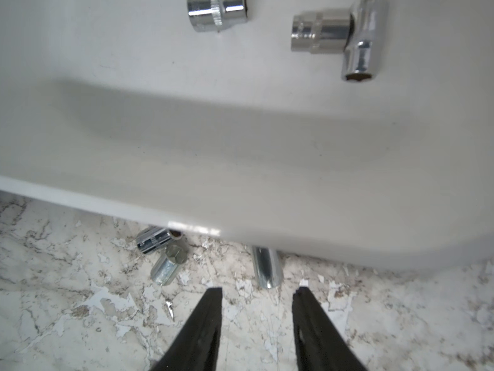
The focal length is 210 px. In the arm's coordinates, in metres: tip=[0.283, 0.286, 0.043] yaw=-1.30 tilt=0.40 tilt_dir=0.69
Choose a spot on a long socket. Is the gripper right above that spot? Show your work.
Long socket: at (266, 266)
Where the gripper would land: (262, 263)
Error right in the image: about 0.002 m
Error up in the image: about -0.003 m
Image right, in the arm's axes = (cos(yaw), sin(yaw)) = (cos(-1.30), sin(-1.30)) = (0.267, -0.964)
Image up, in the arm's axes = (-sin(yaw), cos(yaw)) = (0.964, 0.267)
Move = error right * image right + error up * image up = 0.002 * (0.267, -0.964) + (-0.003) * (0.964, 0.267) = (-0.002, -0.003) m
New position = tip + move = (0.283, 0.286) + (-0.002, -0.003) = (0.281, 0.283) m
Length of the move = sqrt((-0.002)^2 + (-0.003)^2) = 0.004 m
Lined up (within 0.02 m)? 0.004 < 0.02, so yes
